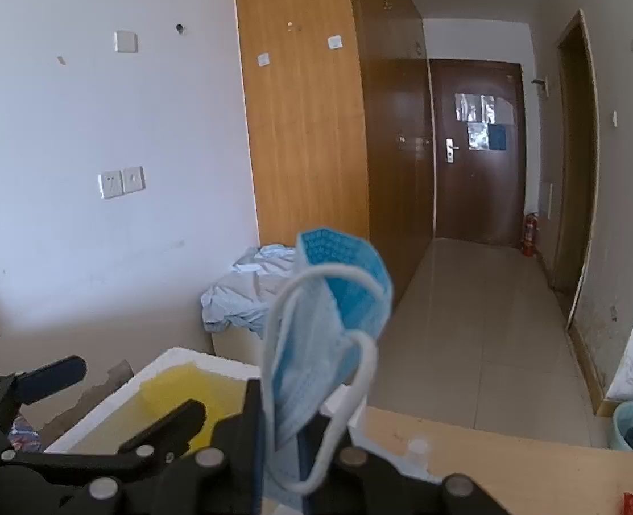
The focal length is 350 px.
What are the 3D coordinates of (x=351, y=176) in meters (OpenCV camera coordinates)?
(0.152, -0.347, 1.466)

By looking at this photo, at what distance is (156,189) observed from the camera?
1.15 metres

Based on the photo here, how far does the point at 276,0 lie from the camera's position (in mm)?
1299

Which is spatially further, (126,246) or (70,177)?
(126,246)

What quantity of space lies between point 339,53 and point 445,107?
247.6cm

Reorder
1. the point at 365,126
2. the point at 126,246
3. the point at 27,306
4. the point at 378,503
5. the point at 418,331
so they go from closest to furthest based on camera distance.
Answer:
the point at 378,503
the point at 27,306
the point at 126,246
the point at 365,126
the point at 418,331

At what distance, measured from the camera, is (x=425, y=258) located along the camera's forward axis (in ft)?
10.25

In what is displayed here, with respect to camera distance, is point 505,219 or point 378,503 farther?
point 505,219

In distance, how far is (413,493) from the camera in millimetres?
63

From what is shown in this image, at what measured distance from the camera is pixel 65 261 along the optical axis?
0.84 meters

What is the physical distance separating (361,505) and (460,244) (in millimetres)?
3800

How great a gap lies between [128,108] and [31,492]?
4.013 feet

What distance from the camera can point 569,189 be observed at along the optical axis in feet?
6.96

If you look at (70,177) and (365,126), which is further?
(365,126)

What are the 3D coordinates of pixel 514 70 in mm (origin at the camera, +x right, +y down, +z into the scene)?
(2089, -1988, 2817)

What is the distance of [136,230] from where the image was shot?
1086 millimetres

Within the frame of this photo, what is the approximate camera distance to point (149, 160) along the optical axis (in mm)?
1105

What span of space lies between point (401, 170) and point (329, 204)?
712 mm

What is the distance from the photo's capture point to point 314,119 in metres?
1.45

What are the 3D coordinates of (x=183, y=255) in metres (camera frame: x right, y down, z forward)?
(-0.517, -0.016, 1.300)

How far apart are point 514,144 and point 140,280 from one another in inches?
141.09

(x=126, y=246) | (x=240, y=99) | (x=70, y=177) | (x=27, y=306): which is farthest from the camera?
(x=240, y=99)

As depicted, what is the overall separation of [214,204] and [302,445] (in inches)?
57.01
